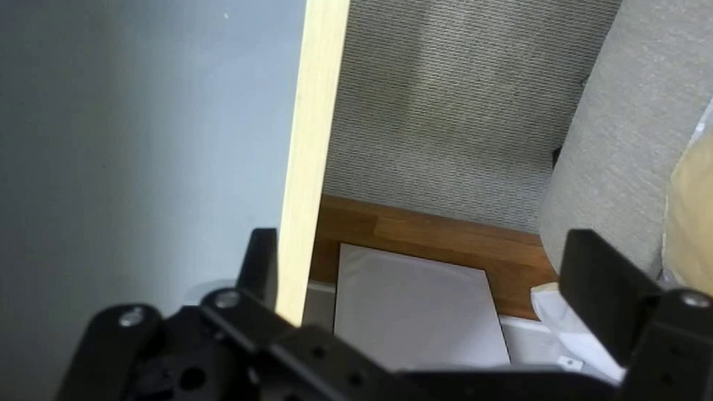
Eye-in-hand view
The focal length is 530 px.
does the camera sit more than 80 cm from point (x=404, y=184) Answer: Yes.
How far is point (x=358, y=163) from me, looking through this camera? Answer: 117.6 cm.
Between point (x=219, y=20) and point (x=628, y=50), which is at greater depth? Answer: Point (x=628, y=50).
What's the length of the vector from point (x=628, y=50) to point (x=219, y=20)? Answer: 53.3 cm.
